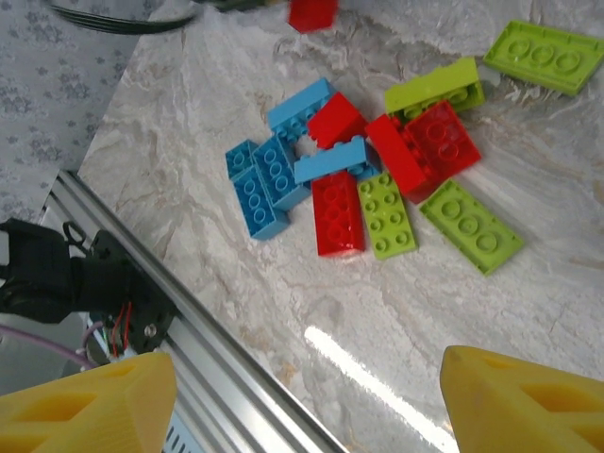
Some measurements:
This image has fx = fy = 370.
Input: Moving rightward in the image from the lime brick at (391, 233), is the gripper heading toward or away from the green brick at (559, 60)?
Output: toward
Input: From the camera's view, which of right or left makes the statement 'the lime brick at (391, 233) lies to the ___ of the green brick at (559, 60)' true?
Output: left
